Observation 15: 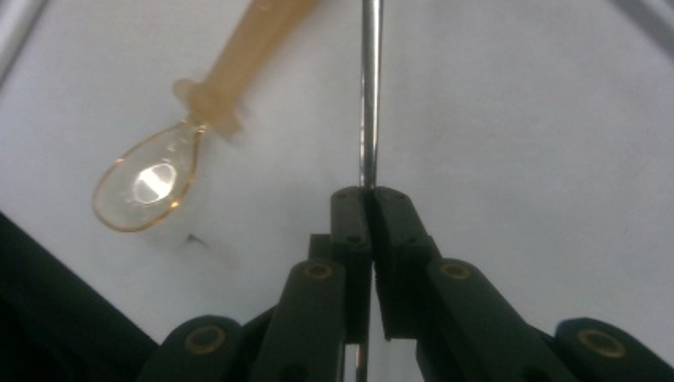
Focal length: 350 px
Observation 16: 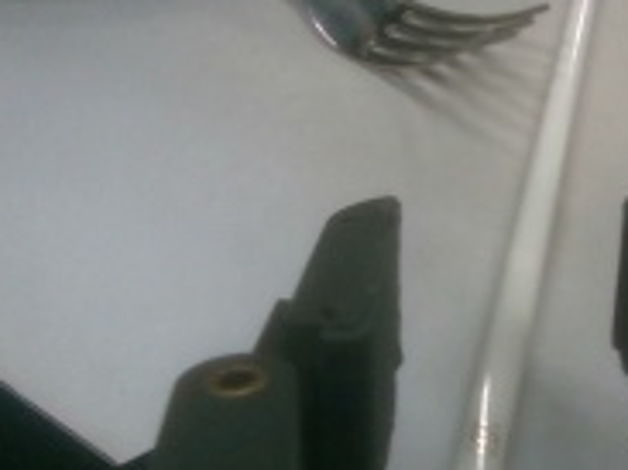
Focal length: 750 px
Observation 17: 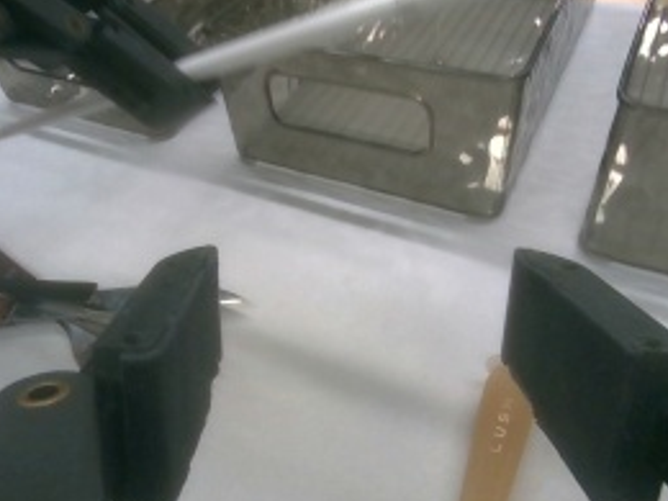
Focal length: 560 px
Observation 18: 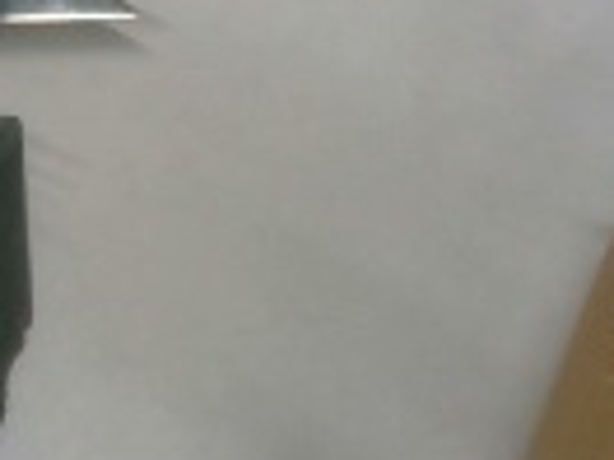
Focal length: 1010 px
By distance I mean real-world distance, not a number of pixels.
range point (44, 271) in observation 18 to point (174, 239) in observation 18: 2.6 centimetres.
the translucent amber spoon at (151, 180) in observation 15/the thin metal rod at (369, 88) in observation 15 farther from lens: The translucent amber spoon.
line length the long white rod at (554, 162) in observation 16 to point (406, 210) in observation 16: 3.2 centimetres.
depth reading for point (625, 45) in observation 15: 12.6 centimetres.
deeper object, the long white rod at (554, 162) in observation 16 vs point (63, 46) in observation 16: Point (63, 46) in observation 16.
